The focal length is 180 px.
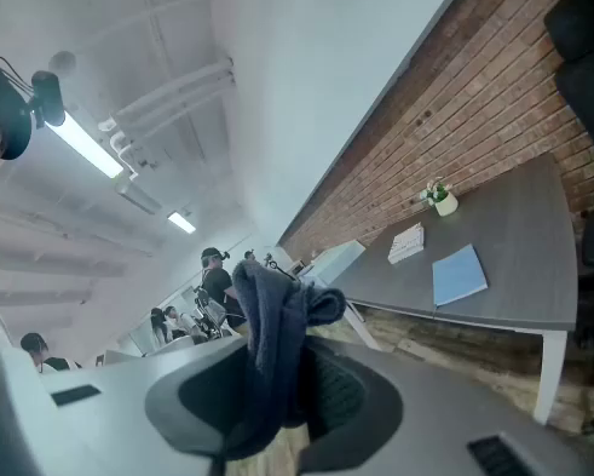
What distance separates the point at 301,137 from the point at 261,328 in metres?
1.583

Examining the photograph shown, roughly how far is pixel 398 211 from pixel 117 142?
8.182 ft

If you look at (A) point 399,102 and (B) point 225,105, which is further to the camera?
(B) point 225,105

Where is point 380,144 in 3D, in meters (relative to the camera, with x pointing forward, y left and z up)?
(1.080, -0.548, 0.601)

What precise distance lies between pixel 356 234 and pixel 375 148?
0.961 metres

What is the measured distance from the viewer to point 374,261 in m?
1.043

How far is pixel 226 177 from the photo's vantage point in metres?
3.474

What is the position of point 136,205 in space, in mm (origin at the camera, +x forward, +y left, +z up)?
(1802, 2048, 451)

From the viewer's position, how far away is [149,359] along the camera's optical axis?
0.173 ft

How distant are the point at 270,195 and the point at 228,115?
128.6cm

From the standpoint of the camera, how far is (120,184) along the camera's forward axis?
1.425m

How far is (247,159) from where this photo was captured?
8.247 ft

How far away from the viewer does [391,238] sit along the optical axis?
116.9 centimetres

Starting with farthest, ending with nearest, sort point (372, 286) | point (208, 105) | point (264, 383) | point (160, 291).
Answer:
point (160, 291) → point (208, 105) → point (372, 286) → point (264, 383)

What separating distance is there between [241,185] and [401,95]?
3340mm

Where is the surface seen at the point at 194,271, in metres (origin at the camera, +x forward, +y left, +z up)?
(4.166, 2.632, -0.865)

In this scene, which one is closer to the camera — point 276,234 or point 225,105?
point 225,105

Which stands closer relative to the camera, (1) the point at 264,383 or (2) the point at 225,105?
(1) the point at 264,383

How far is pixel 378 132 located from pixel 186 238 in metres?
4.764

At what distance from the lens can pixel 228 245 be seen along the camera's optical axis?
4.539m

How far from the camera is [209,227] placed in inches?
177.36

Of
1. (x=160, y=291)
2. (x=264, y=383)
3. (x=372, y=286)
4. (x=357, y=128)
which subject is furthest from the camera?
(x=160, y=291)

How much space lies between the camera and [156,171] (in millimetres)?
1731
